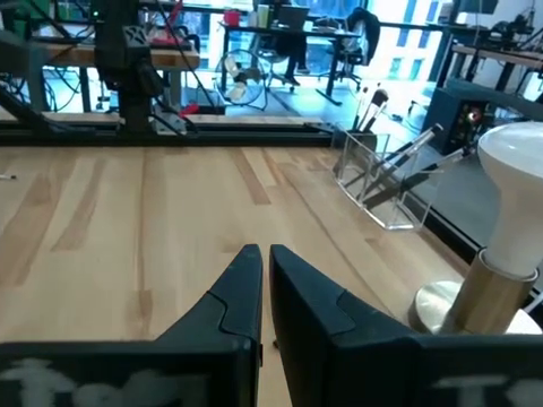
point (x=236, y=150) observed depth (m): 0.632
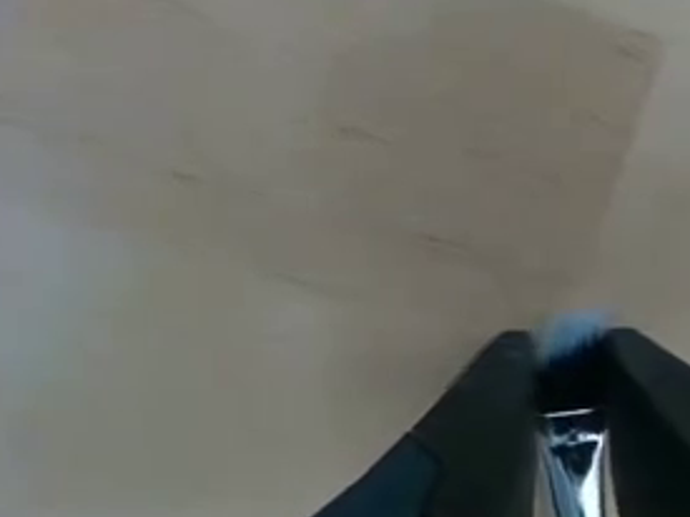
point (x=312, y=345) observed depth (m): 0.112
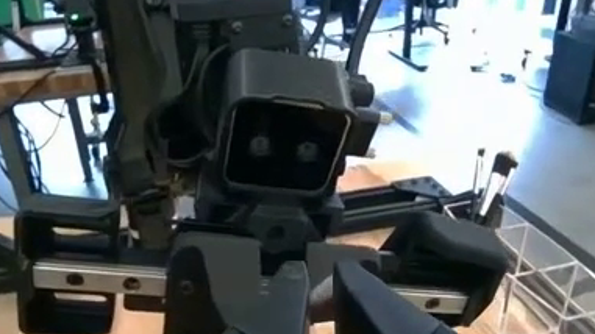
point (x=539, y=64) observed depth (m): 3.923
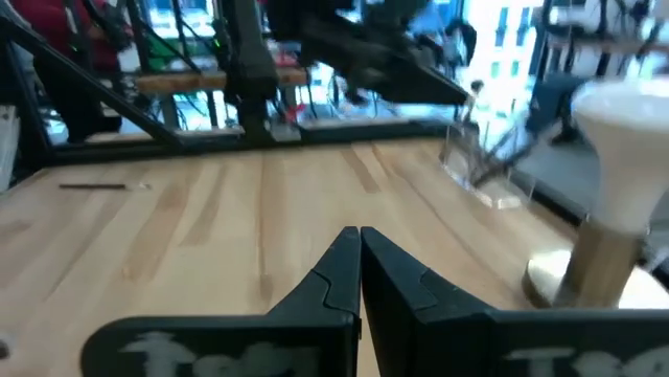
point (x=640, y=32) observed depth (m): 2.851
